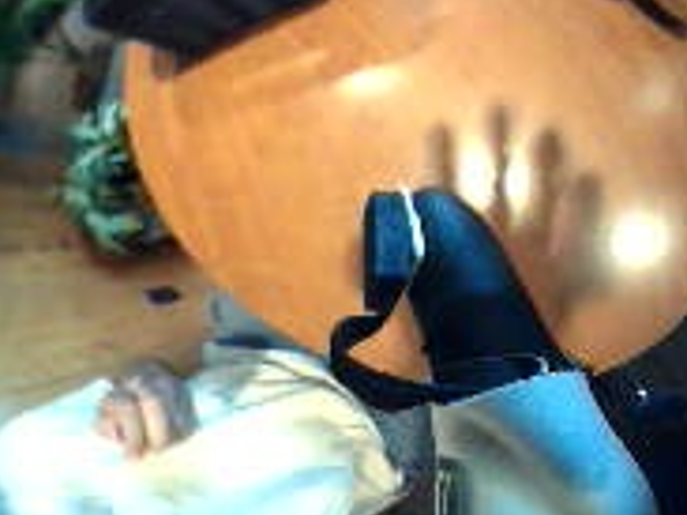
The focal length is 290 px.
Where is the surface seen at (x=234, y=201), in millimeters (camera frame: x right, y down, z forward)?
(-103, -53, 267)

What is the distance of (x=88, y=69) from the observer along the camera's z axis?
998mm

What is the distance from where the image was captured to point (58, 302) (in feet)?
1.831

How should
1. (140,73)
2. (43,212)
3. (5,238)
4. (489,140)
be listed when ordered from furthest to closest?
(43,212)
(5,238)
(140,73)
(489,140)

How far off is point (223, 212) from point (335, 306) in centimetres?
14.2

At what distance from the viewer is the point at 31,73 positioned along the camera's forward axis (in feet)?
2.879

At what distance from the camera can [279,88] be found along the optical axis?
22.9 cm

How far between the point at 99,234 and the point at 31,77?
5.412ft

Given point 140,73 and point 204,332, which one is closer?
point 140,73

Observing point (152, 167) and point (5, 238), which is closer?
point (152, 167)

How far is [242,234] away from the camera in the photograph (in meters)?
0.270

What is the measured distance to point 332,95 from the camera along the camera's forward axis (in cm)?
21.7

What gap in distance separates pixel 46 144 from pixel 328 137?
2237 millimetres

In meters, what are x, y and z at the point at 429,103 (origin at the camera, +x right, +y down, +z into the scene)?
(0.068, -0.103, 0.196)

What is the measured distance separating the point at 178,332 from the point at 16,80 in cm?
205.8

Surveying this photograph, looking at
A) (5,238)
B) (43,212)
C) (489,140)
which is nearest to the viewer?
(489,140)

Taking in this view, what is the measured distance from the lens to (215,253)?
28.4 cm

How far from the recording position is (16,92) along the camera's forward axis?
83.6 centimetres

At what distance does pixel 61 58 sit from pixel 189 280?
6.399 ft

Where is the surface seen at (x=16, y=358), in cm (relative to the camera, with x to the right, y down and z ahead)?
(-64.8, 29.6, 36.7)

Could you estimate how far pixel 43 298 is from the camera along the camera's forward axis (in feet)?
1.737

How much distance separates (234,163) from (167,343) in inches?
26.51
